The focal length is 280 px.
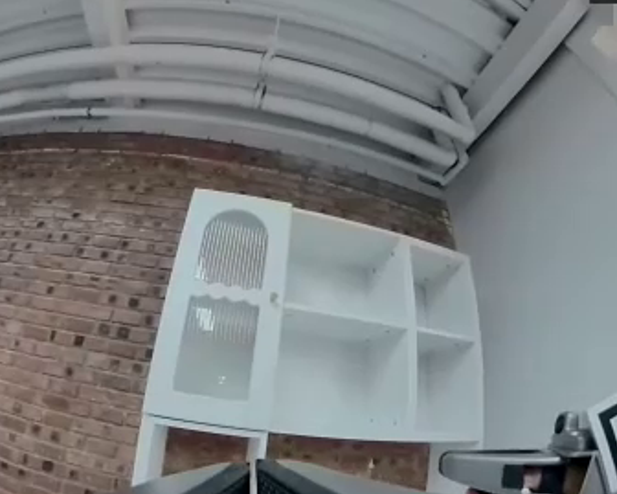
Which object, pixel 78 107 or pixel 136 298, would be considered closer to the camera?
pixel 136 298

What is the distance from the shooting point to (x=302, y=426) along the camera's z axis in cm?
57.3

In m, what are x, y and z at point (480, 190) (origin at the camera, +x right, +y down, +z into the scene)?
(0.905, -0.326, 1.447)

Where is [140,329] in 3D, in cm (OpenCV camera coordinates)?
(-58.6, 27.3, 82.1)

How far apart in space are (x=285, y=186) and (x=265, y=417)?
1067mm

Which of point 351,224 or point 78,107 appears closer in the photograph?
point 351,224

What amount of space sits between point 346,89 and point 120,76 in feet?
3.59

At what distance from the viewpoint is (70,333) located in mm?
724

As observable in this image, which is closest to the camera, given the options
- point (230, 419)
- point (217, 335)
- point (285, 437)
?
point (230, 419)

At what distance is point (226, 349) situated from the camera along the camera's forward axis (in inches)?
23.61

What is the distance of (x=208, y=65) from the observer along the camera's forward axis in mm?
1039

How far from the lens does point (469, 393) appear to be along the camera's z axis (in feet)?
2.64

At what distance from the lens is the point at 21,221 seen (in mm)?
863

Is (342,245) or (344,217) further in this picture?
(344,217)

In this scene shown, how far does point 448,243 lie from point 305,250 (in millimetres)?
941

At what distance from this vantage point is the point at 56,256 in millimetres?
844

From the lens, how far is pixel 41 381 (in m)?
0.60

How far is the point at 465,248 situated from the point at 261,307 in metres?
1.26

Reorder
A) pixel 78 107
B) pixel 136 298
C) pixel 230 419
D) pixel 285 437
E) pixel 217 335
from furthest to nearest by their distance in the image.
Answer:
pixel 78 107 > pixel 136 298 > pixel 285 437 > pixel 217 335 > pixel 230 419

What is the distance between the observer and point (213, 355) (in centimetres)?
58.3

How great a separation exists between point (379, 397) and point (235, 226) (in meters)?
0.70

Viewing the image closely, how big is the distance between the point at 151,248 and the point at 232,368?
671mm

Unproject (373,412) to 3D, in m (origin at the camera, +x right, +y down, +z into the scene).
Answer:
(0.238, 0.528, 0.816)
